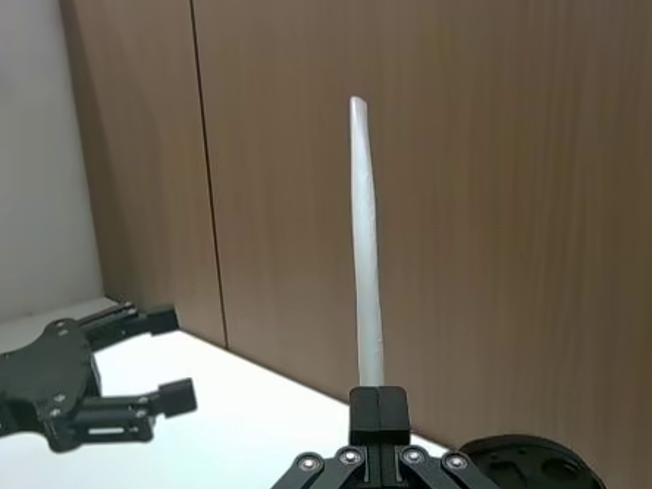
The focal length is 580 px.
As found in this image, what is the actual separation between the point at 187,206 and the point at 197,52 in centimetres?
19.1

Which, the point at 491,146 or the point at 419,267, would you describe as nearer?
the point at 491,146

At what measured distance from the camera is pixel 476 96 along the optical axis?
421 mm

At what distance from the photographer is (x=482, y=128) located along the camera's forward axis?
0.42 m

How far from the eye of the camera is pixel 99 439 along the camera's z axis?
29.5 cm

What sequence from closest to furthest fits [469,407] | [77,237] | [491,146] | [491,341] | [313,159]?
[491,146] → [491,341] → [469,407] → [313,159] → [77,237]

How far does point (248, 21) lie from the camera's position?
0.58 metres

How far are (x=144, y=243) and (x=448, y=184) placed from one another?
0.54 m

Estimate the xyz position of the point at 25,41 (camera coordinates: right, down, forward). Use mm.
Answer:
(-429, -290, 841)

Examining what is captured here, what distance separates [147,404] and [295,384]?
1.213ft

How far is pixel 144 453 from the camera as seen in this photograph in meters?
0.53

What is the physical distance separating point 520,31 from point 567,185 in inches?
4.25

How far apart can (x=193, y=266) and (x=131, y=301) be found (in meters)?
0.22

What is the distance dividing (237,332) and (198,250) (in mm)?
117

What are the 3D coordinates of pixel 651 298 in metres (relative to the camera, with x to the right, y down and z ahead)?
(0.208, 0.035, 0.362)

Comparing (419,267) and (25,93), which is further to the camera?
(25,93)

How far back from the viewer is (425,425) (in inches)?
20.83

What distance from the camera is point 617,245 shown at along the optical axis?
37.0cm

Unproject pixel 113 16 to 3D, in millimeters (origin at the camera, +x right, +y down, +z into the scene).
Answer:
(-276, -296, 765)

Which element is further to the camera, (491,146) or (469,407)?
(469,407)

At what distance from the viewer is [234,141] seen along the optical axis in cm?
64.3

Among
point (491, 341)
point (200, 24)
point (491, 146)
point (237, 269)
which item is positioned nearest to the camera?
point (491, 146)

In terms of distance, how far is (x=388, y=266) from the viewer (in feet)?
1.71
